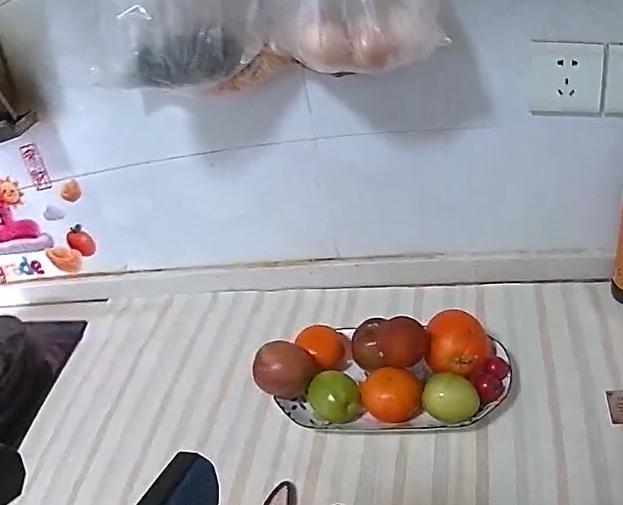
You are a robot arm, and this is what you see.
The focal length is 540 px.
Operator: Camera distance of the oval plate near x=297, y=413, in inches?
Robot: 23 in
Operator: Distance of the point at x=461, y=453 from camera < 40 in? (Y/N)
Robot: Y
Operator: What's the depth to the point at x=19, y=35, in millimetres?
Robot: 657 mm
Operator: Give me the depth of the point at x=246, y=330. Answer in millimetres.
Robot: 762 mm
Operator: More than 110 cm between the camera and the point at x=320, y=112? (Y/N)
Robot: N
